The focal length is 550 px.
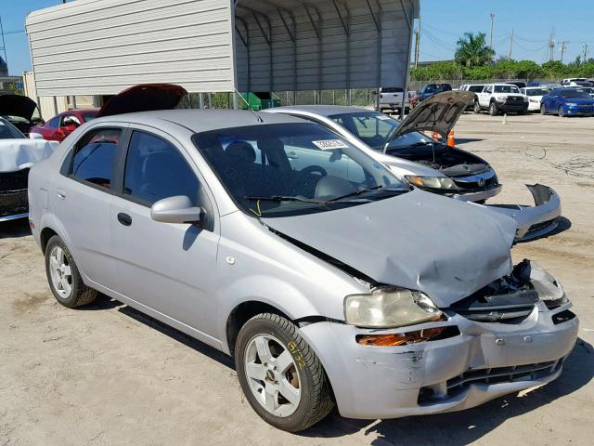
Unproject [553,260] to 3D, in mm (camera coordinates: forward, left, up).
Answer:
(5895, -2747, -402)

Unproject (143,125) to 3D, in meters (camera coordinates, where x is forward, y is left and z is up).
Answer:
(3.96, 1.10, 0.70)

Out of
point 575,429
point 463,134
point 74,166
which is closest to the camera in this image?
point 575,429

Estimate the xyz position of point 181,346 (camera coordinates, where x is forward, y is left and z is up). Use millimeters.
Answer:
(4152, 871, -927)

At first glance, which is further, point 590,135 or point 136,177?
point 590,135

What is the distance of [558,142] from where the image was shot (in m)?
16.6

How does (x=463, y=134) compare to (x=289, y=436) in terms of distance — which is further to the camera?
(x=463, y=134)

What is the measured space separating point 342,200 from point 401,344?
1223mm

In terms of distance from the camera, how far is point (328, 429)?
3061 mm

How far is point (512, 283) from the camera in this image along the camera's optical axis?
3342 millimetres

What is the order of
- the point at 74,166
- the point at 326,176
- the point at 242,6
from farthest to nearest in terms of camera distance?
the point at 242,6, the point at 74,166, the point at 326,176

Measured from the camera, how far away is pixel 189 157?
352cm

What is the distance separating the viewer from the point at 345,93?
1839 centimetres

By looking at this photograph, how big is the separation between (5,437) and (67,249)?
6.00ft

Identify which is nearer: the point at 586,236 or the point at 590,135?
the point at 586,236

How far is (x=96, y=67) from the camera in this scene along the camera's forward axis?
53.9 feet

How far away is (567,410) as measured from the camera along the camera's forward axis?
3178 millimetres

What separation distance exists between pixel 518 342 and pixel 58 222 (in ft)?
12.0

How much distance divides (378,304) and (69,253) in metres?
3.01

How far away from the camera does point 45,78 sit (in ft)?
63.0

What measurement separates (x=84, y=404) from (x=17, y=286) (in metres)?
2.64

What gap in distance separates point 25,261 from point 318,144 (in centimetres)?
414

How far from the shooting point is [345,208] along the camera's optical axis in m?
3.43
